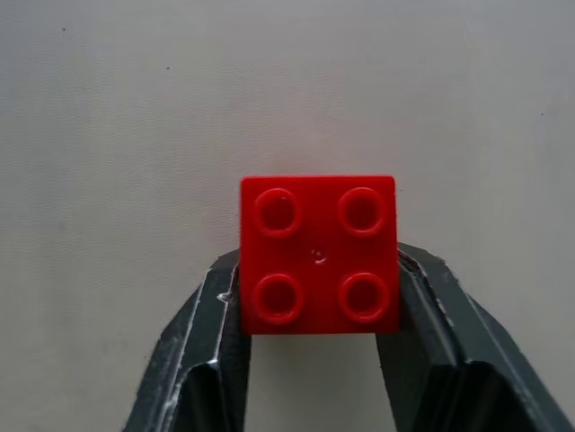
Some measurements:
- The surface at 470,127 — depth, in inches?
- 4.4 inches, roughly.
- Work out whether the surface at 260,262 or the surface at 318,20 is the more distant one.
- The surface at 318,20 lies farther out.
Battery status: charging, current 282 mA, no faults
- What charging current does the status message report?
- The reported charging current is 282 mA.
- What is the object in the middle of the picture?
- A red toy brick
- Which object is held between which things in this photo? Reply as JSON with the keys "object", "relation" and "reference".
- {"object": "red toy brick", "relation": "between", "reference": "two black gripper fingers"}
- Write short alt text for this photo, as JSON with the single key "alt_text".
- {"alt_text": "A red toy brick with four round studs held by two black gripper fingers over a plain grey surface"}
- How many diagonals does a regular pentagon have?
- Five
